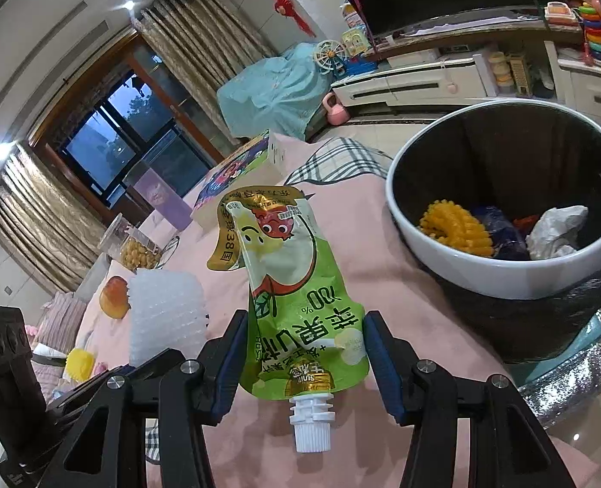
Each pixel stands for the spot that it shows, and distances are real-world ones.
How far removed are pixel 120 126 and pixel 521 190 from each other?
4238 millimetres

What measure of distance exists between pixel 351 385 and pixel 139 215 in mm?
4051

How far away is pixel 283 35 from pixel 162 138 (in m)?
2.351

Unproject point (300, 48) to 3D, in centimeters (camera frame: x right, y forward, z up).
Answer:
(-0.9, 167.5, 155.1)

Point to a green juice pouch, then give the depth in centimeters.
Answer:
(295,291), 11.3 centimeters

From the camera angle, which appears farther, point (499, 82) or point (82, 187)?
point (82, 187)

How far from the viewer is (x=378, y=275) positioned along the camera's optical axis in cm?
17.7

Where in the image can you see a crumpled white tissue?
[555, 231]

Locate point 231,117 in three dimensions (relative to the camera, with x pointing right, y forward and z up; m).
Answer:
(-0.645, 2.180, 1.166)

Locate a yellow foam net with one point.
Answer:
[454,228]

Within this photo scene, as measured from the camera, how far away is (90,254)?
205.2cm

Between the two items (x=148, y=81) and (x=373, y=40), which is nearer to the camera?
(x=373, y=40)

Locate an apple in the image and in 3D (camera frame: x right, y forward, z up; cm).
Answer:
(113, 296), at (-39.7, 44.8, -10.9)

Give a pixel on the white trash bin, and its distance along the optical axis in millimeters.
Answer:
[463,262], 114 millimeters

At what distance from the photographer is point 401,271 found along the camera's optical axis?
0.165 m

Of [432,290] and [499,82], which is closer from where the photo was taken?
[432,290]

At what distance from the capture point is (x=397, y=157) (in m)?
0.208

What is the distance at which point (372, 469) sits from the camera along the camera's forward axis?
0.093m

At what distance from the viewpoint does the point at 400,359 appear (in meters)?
0.077

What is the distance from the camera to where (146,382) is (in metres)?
0.066

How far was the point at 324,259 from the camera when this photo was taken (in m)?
0.123

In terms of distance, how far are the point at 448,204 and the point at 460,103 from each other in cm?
121.9
